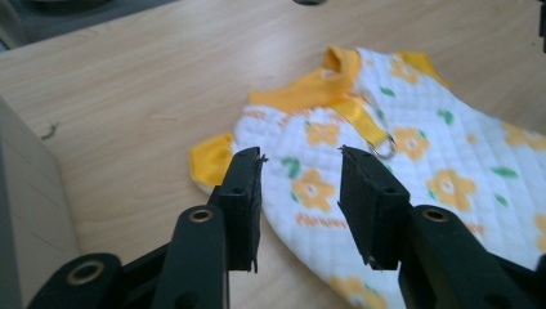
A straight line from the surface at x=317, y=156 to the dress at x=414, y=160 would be 7.7 centimetres long.
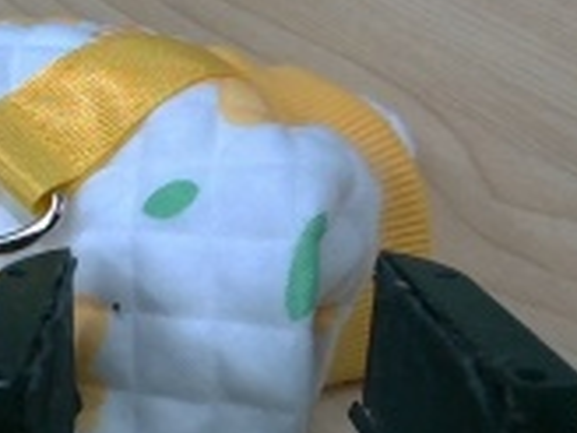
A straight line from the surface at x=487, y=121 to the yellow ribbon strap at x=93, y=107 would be 10.8 centimetres long.
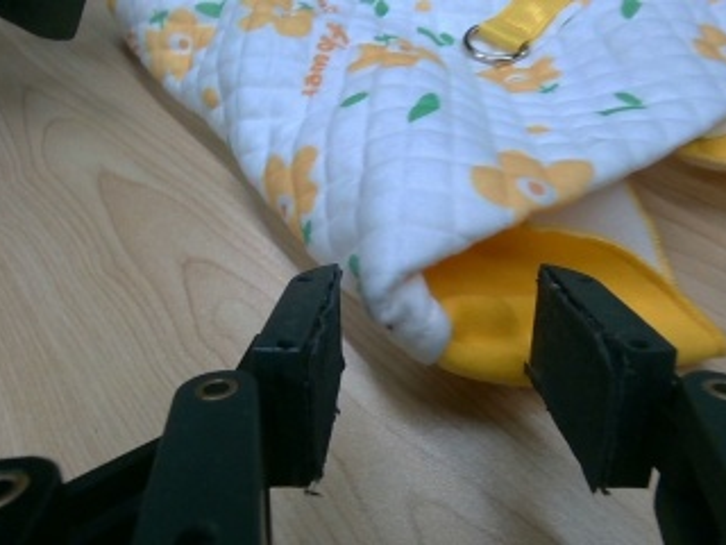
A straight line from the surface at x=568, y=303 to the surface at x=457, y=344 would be 3.4 centimetres long.
